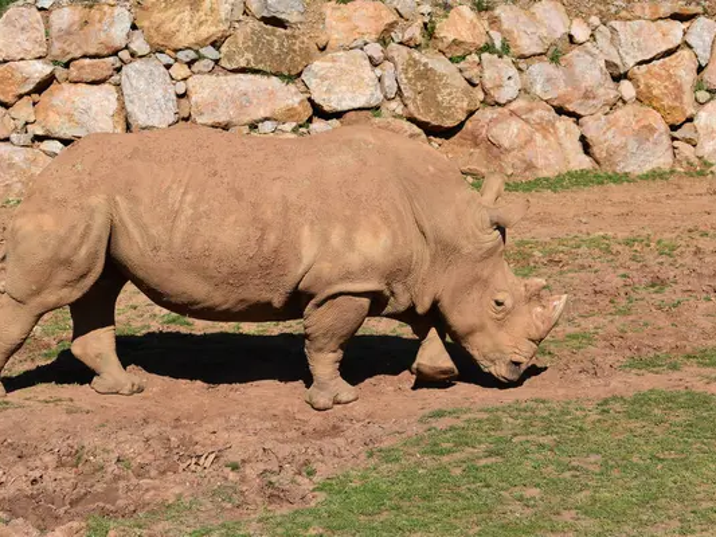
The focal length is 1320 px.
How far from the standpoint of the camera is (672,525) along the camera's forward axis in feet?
24.9

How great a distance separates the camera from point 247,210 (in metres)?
9.49

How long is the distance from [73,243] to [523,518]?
3.82 meters

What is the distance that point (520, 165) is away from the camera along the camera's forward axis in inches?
717

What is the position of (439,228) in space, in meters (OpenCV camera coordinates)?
(0.62, -0.30, 9.98)

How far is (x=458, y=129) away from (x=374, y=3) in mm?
2130

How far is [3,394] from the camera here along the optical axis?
10.1 metres

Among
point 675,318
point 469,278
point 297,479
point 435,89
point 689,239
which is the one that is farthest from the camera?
point 435,89

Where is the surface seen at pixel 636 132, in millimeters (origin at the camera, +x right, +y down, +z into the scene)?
(3951, -1937, 18732)

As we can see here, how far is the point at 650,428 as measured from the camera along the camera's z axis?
9.21 m

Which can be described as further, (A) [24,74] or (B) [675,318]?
(A) [24,74]

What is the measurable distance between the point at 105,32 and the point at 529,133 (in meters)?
5.94

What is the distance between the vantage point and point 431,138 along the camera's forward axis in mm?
18437

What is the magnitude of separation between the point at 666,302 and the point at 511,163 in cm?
597

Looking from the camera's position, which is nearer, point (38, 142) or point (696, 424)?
point (696, 424)

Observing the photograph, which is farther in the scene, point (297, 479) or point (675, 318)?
point (675, 318)

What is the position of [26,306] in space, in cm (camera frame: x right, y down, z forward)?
(-244, 28, 968)

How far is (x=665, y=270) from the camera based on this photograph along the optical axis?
13670 mm

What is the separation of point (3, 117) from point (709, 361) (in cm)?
1037

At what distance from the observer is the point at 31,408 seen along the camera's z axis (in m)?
9.64

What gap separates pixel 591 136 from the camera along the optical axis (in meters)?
18.7

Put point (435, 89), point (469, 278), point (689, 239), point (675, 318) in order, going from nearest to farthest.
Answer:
point (469, 278), point (675, 318), point (689, 239), point (435, 89)

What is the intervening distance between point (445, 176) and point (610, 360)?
2.26 metres
